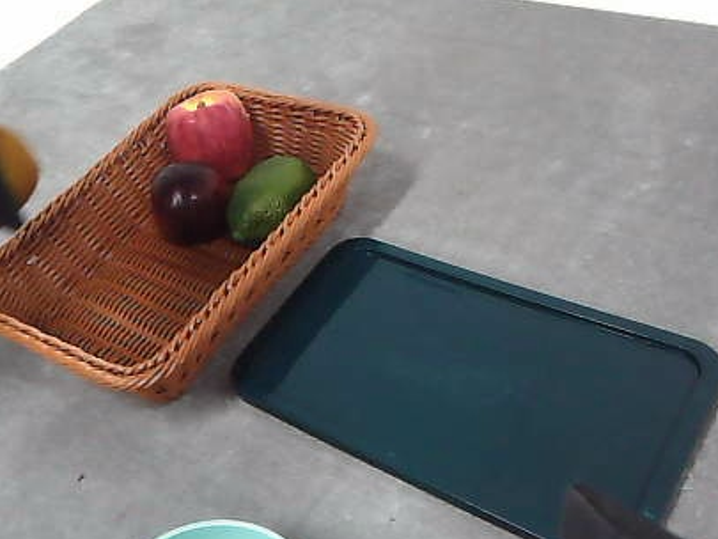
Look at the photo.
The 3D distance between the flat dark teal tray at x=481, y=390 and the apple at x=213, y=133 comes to 0.284 m.
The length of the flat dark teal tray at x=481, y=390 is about 0.272 m.
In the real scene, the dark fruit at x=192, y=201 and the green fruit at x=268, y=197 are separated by 0.057 m, point to point.
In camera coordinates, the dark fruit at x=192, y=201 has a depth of 0.580 m.
